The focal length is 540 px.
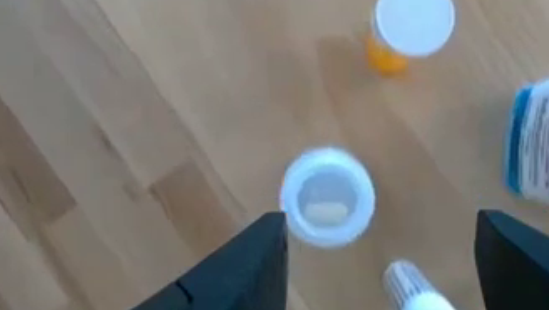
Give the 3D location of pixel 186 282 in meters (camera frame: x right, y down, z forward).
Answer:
(-0.012, 0.017, 0.076)

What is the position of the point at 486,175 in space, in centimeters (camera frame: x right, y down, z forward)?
(9.5, 0.9, 23.3)

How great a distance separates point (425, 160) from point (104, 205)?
24.7 cm

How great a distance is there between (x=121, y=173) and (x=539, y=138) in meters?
0.29

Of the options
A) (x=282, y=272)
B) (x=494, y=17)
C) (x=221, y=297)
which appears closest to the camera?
(x=221, y=297)

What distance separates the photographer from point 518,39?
23.2 cm

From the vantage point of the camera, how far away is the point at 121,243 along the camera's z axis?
1.295ft

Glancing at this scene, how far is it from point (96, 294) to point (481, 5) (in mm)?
316

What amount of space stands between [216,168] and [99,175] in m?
0.18

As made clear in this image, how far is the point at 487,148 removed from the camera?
0.23 meters

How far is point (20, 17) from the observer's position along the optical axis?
397 mm

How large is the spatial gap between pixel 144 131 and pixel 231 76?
0.17m

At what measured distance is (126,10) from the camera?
243 mm

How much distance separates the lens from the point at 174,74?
0.794 feet

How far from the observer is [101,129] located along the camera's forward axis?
0.40 m

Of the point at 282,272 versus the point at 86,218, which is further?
the point at 86,218

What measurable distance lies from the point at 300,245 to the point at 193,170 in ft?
0.55

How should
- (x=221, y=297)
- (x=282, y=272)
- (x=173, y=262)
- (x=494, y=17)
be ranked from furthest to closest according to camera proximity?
(x=173, y=262), (x=494, y=17), (x=282, y=272), (x=221, y=297)

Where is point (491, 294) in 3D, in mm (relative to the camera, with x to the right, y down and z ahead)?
(39, 25, 94)

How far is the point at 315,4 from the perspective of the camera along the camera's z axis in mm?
238

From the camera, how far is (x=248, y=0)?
0.786 ft

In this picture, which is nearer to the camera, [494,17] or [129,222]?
[494,17]
